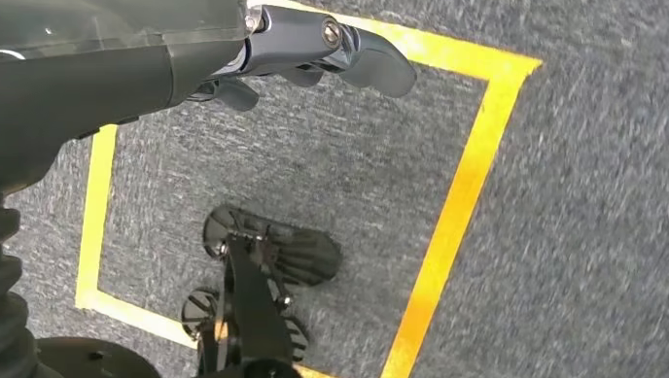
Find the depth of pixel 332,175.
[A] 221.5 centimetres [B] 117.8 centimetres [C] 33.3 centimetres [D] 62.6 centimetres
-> [C] 33.3 centimetres
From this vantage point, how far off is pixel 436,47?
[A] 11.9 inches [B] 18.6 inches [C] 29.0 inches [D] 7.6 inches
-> [A] 11.9 inches
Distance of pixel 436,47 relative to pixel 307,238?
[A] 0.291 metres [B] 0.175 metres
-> [B] 0.175 metres
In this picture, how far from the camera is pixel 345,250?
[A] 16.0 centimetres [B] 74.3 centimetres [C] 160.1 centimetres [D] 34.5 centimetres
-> [D] 34.5 centimetres
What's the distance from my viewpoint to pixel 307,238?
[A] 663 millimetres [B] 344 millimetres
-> [B] 344 millimetres
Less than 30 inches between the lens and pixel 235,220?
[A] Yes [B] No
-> [A] Yes
